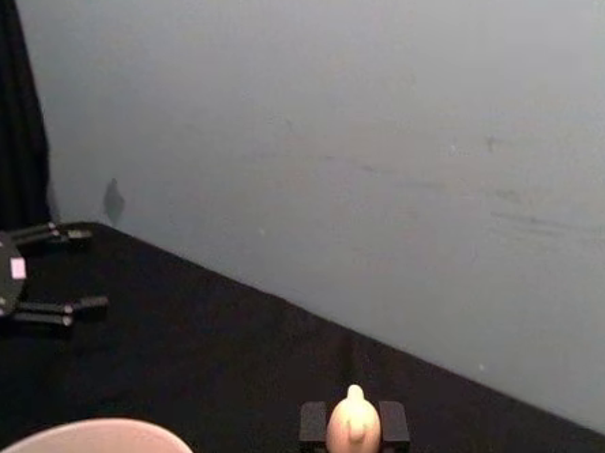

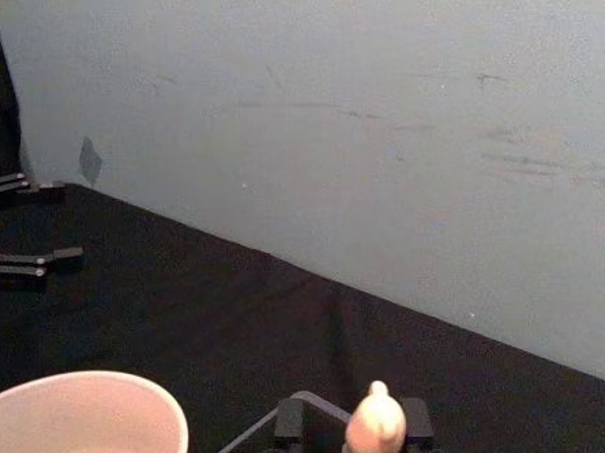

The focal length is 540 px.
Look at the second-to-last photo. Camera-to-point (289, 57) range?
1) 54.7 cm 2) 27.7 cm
1
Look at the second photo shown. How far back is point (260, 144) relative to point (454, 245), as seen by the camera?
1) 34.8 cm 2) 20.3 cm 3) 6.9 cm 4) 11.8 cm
4
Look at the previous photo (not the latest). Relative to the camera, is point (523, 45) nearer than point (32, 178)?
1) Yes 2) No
1
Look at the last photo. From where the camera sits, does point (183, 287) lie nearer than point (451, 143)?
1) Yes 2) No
2
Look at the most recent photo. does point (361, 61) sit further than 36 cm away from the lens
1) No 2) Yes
2
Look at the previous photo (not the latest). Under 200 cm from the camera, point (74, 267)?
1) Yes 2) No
1
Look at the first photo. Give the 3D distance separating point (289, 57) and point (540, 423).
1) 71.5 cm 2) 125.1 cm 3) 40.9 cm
3
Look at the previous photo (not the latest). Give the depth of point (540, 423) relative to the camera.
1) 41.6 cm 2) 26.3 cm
1
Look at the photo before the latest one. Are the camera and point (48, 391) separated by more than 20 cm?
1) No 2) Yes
2
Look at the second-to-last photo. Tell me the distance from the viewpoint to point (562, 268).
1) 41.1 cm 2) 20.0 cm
1
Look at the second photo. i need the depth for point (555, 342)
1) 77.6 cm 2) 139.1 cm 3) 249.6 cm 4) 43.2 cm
4
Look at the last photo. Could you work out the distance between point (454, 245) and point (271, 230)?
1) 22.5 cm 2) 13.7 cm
1
